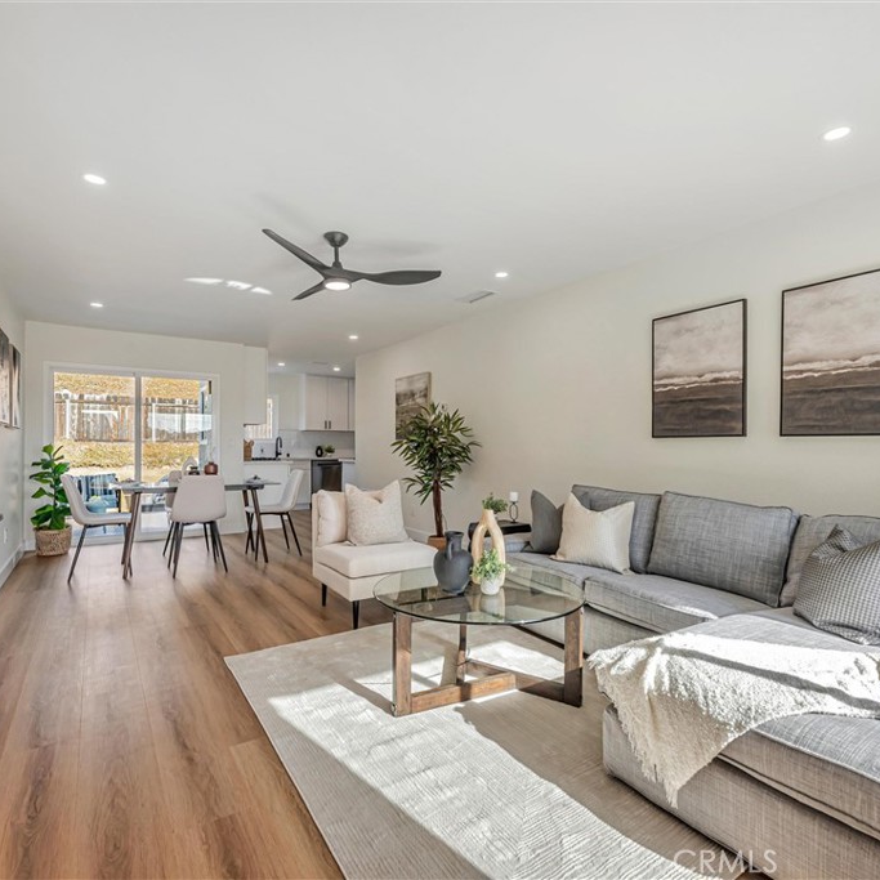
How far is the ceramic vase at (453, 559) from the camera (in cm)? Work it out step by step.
Opposite edges: (458, 531), (448, 593)
Physical size ≈ 31.1 cm
Size in the image = √((458 - 448)² + (593 - 531)²) = 63 px
Focal length ≈ 550 px
Depth = focal length × physical size / size in the image = 550 × 31.1 / 63 = 271.5 cm
